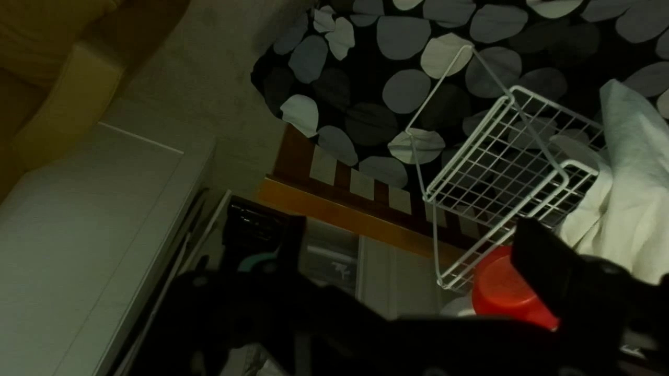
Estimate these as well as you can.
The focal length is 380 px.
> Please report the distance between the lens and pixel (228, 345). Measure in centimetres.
11.2 centimetres
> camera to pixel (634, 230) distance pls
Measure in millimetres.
412 millimetres
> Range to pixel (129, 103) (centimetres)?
171.4 centimetres
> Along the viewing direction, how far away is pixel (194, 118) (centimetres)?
175.9 centimetres
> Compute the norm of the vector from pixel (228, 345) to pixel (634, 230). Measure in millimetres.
462 millimetres
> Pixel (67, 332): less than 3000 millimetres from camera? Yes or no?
Yes
